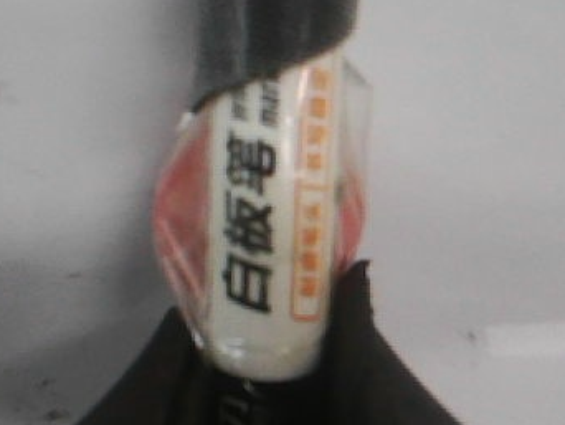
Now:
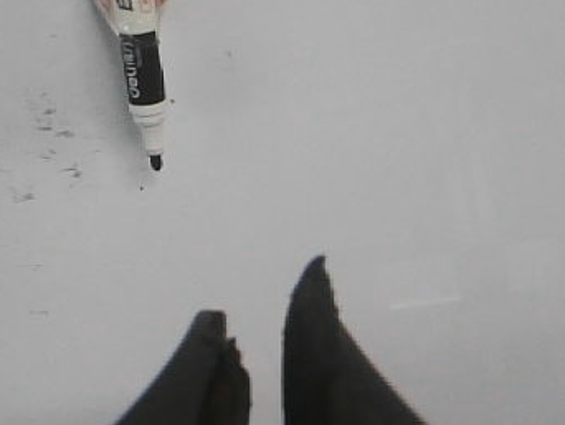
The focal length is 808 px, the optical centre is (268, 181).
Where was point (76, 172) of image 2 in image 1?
out of view
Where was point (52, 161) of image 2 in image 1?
out of view
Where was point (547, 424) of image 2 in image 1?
out of view
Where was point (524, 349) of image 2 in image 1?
out of view
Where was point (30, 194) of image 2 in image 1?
out of view
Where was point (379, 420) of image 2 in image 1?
on the gripper
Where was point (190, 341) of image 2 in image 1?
on the gripper
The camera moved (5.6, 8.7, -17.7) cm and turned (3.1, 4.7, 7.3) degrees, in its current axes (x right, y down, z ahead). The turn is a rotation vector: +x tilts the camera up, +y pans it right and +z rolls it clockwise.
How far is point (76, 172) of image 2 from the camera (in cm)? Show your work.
In image 1: out of view, so can't triangulate
Depth by eye ≈ 33.9 cm
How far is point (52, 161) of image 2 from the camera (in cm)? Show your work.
In image 1: out of view, so can't triangulate
Depth by eye ≈ 33.6 cm
